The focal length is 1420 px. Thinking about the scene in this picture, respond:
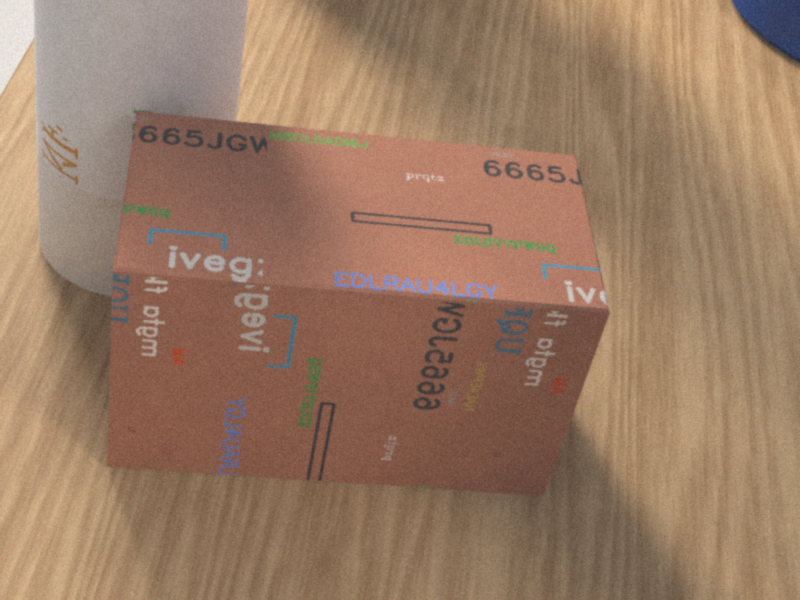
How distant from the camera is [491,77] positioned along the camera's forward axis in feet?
1.862

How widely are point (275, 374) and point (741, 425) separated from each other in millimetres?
161

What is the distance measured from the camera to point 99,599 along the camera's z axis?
367mm

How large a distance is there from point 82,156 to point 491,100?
0.646 feet

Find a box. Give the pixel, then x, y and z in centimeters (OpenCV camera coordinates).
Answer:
[348,307], at (-1.3, 0.2, 35.7)

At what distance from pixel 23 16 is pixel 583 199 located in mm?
1524

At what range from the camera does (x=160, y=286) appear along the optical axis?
35.0cm

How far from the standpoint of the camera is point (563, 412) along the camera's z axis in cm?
38.9

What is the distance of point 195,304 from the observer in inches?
13.95

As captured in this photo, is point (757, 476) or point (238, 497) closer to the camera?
point (238, 497)

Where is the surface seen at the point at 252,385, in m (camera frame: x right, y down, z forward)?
(-0.039, 0.023, 0.376)

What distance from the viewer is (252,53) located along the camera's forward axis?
55.3cm

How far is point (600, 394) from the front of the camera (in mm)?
449

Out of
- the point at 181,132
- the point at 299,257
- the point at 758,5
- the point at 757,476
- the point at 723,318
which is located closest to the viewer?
the point at 299,257

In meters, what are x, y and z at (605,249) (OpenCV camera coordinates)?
(0.073, -0.018, 0.501)

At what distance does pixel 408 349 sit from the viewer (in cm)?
36.9

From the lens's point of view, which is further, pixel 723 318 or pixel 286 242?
pixel 723 318

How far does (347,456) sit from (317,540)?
0.97 inches
